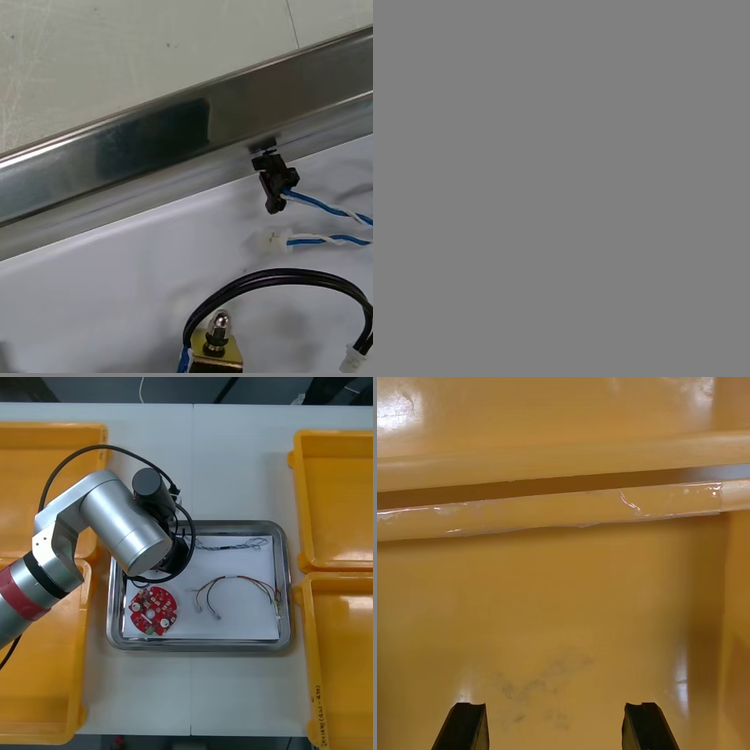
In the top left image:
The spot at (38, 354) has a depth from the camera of 10.8 cm.
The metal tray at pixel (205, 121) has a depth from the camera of 7.8 cm.
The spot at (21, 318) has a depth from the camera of 10.6 cm.
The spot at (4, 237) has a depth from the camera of 8.3 cm.
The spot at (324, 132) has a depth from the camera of 9.5 cm.
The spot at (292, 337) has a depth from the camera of 11.5 cm.
